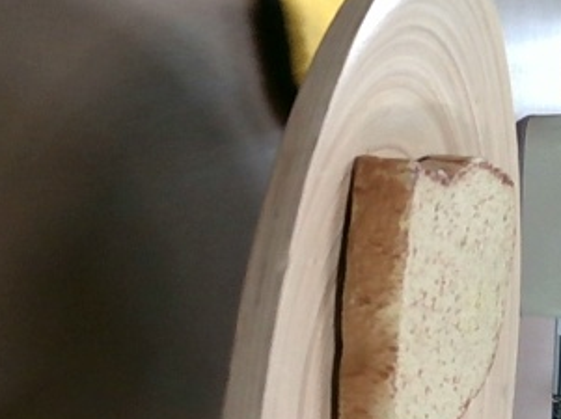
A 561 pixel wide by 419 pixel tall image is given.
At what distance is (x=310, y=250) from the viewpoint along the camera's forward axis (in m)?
0.189

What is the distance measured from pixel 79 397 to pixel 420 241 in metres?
0.115

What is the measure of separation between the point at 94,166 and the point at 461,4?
127 mm

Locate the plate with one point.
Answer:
(314, 220)

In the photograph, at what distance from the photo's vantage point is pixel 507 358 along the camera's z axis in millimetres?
347

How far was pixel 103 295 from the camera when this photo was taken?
0.754 ft

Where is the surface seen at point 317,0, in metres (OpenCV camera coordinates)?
(0.017, -0.091, 0.334)

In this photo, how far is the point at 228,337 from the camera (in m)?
0.299

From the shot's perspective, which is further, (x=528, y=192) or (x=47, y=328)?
(x=528, y=192)

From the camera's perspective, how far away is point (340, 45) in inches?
6.00

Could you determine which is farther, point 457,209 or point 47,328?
point 457,209

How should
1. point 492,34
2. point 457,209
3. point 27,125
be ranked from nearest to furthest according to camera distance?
point 27,125 → point 457,209 → point 492,34

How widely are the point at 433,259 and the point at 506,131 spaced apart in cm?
10.0

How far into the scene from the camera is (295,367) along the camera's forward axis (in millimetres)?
187

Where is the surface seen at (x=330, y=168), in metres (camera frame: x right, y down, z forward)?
(0.013, -0.010, 0.195)

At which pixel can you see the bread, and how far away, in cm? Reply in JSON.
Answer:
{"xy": [427, 334], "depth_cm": 22.9}

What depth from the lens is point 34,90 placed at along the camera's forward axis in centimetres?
20.6

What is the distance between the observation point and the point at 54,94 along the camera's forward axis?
0.213 m
